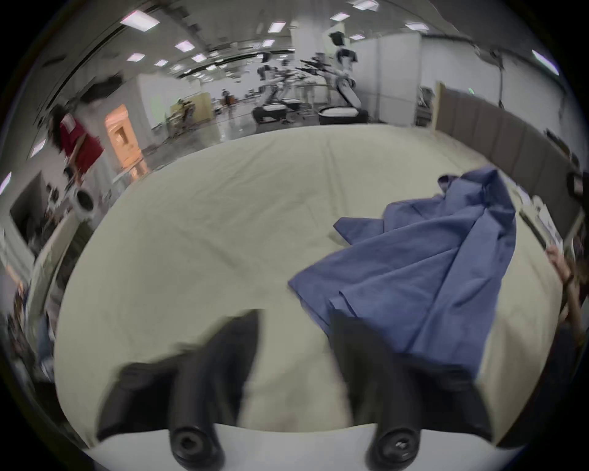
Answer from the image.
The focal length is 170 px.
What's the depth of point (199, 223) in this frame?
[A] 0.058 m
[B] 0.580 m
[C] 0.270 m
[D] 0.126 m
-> [C] 0.270 m
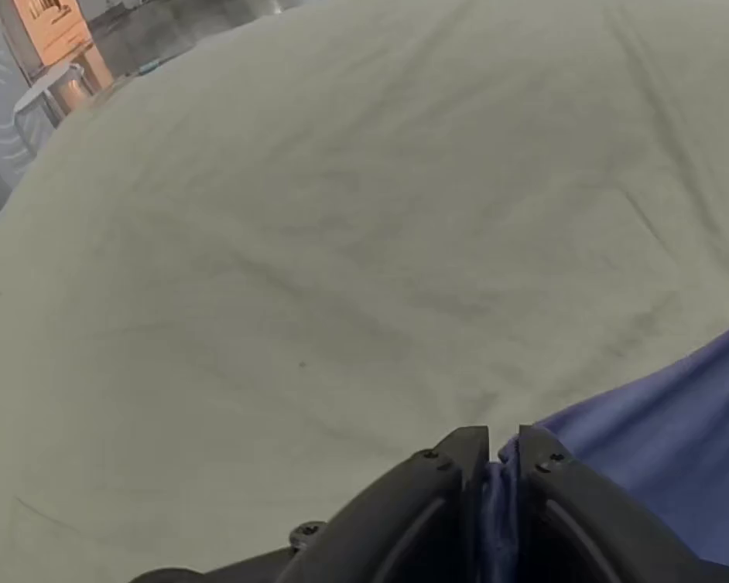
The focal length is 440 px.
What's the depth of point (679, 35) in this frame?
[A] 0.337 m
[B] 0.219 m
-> [A] 0.337 m
